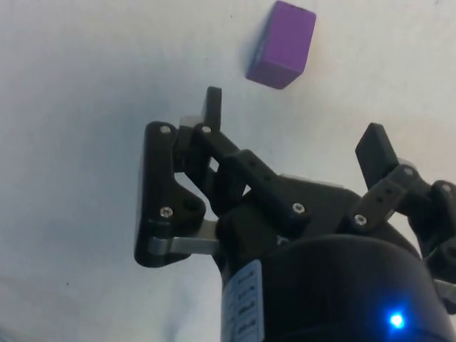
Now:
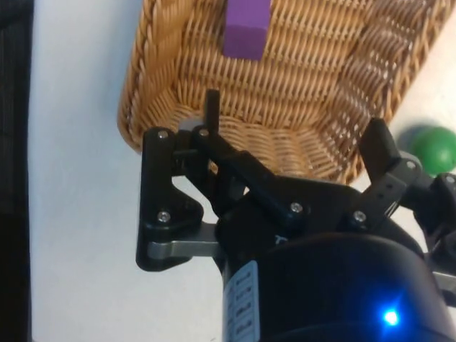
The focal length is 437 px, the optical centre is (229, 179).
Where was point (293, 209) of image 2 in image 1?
moved
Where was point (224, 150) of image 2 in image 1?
moved
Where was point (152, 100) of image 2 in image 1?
out of view
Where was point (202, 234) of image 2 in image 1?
moved
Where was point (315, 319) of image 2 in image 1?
on the gripper
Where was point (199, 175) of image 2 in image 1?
moved
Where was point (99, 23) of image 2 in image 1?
out of view
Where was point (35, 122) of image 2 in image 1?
out of view
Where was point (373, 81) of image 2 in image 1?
out of view
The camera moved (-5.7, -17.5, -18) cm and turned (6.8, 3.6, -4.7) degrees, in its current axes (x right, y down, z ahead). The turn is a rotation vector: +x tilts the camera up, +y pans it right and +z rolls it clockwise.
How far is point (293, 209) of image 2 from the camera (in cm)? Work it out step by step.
Same point in image 1: it moved, so can't triangulate
Estimated depth ≈ 13.7 cm
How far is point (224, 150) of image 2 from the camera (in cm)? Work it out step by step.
Same point in image 1: it moved, so can't triangulate
Estimated depth ≈ 16.9 cm
